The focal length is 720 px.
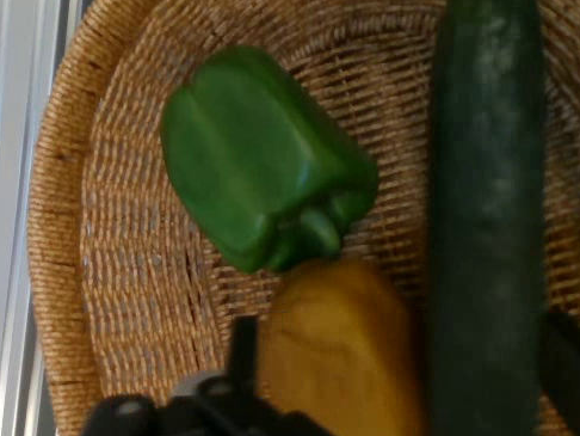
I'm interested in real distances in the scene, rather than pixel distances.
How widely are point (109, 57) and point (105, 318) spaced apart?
11.5cm

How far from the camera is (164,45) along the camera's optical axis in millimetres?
317

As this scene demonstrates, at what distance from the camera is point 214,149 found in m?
0.275

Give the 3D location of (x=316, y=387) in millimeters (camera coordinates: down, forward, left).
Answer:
(61, 261, -10)

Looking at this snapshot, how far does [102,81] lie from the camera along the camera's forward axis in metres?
0.314

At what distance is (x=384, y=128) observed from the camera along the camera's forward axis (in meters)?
0.310

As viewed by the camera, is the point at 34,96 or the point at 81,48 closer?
the point at 81,48

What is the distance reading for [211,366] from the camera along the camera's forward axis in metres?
0.339

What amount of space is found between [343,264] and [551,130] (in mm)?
94

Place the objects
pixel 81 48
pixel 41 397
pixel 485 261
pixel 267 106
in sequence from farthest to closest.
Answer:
pixel 41 397 → pixel 81 48 → pixel 267 106 → pixel 485 261

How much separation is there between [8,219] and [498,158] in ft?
1.033

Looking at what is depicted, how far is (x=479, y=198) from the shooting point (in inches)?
9.53

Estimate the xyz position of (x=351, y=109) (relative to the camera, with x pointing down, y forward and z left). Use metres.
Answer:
(-0.047, 0.316, -0.027)

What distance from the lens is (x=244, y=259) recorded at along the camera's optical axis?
0.279 m

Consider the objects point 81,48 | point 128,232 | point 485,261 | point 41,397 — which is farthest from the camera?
point 41,397

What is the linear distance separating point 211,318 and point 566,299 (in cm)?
15.7

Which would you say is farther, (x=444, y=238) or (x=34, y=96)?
(x=34, y=96)

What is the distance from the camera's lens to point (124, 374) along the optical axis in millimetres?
323

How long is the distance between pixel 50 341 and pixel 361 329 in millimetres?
133

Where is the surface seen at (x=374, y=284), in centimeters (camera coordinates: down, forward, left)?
(2.6, 27.9, -3.2)

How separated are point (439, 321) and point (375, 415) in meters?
0.039

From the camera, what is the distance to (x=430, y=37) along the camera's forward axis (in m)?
0.302

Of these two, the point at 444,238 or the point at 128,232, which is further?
the point at 128,232
